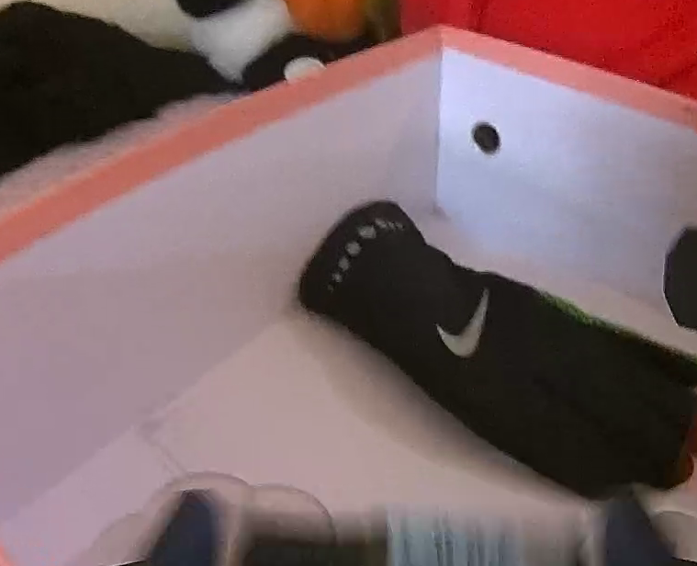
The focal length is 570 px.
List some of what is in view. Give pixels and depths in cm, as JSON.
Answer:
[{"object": "pink-rimmed box", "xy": [196, 127], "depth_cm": 25.7}, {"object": "black Nike glove", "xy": [508, 356], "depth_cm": 29.8}]

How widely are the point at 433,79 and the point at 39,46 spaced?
15.39 inches

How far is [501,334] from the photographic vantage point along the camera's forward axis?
1.014 ft

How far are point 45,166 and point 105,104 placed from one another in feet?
0.266

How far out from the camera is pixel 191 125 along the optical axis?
0.257m

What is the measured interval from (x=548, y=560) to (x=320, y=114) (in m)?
0.248

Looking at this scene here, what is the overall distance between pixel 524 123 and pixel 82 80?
1.299ft

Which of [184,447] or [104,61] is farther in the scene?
[104,61]

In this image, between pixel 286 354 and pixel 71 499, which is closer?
pixel 71 499

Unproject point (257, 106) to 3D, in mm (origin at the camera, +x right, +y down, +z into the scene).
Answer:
(-40, -77, 276)

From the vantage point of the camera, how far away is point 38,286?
222 mm

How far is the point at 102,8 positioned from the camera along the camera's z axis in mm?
595

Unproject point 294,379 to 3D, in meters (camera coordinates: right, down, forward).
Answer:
(-0.026, 0.046, 0.311)

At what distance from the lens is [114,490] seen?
0.263 meters

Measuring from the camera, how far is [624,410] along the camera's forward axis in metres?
0.270

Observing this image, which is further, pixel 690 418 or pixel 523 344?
pixel 523 344

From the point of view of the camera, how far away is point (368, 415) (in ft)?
0.951

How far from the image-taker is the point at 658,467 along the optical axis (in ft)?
0.821
